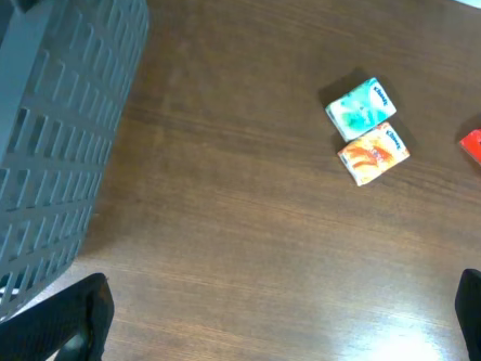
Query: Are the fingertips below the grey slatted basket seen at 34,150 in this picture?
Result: Yes.
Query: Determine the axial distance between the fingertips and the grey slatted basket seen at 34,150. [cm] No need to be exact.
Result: The grey slatted basket seen at 34,150: 13 centimeters.
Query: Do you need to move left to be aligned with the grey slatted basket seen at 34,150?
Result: yes
